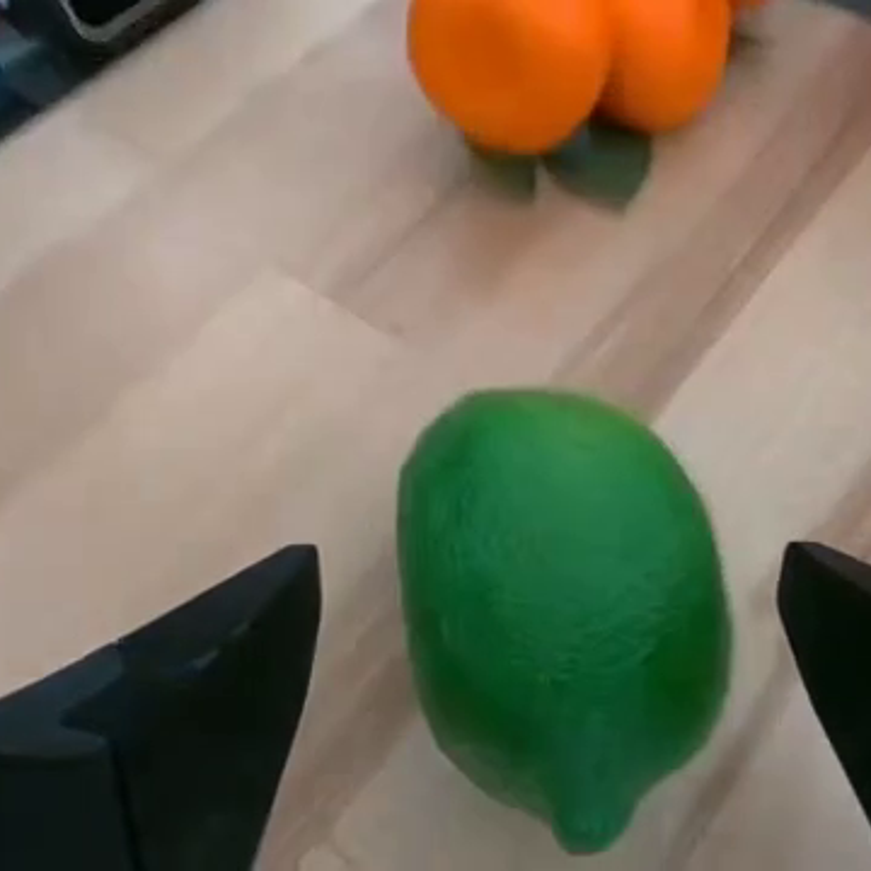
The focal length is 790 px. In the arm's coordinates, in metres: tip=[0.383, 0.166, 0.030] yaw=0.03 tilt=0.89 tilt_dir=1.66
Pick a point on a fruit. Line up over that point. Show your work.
Fruit: pixel (569, 632)
Where the gripper would land: (547, 573)
Gap right in the picture ≈ 0.003 m
Gap up in the picture ≈ -0.010 m
Picture right, in the arm's axes = (cos(yaw), sin(yaw)) = (cos(0.03), sin(0.03)) = (1.000, 0.030)
Picture up, in the arm's axes = (-sin(yaw), cos(yaw)) = (-0.030, 1.000)
Move = gap right · picture right + gap up · picture up = 0.003 · (1.000, 0.030) + (-0.010) · (-0.030, 1.000) = (0.003, -0.010) m
Target = tip + move = (0.383, 0.166) + (0.003, -0.010) = (0.386, 0.156) m
Length of the move = √(0.003² + (-0.010)²) = 0.010 m
Already lined up (within 0.02 m)? 0.010 < 0.02, so yes
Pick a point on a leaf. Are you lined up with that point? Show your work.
Leaf: pixel (601, 165)
Where the gripper would land: (547, 573)
Gap right in the picture ≈ 0.018 m
Gap up in the picture ≈ 0.115 m
Picture right, in the arm's axes = (cos(yaw), sin(yaw)) = (cos(0.03), sin(0.03)) = (1.000, 0.030)
Picture up, in the arm's axes = (-sin(yaw), cos(yaw)) = (-0.030, 1.000)
Move = gap right · picture right + gap up · picture up = 0.018 · (1.000, 0.030) + 0.115 · (-0.030, 1.000) = (0.015, 0.116) m
Target = tip + move = (0.383, 0.166) + (0.015, 0.116) = (0.398, 0.282) m
Length of the move = √(0.015² + 0.116²) = 0.117 m
Lined up (within 0.02 m)? 0.117 ≥ 0.02, so no
